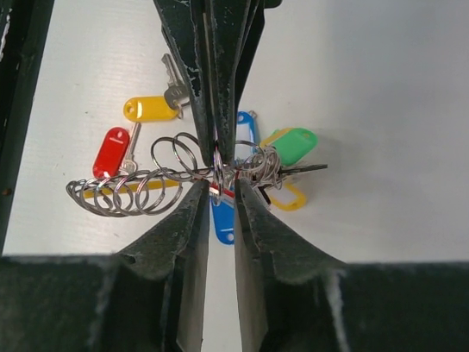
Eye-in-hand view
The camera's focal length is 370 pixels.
When swapping the green tag at 296,142 and the red tag at 113,148, which object travels toward the left of the frame: the green tag at 296,142 or the red tag at 113,148?
the green tag
In a horizontally flipped copy of this image, which side of the green tag at 296,142 would the yellow-tagged key at 146,110 be on, left or right?
right
If this photo were flipped horizontally, which side would the red tag at 113,148 be on, left or right?
right
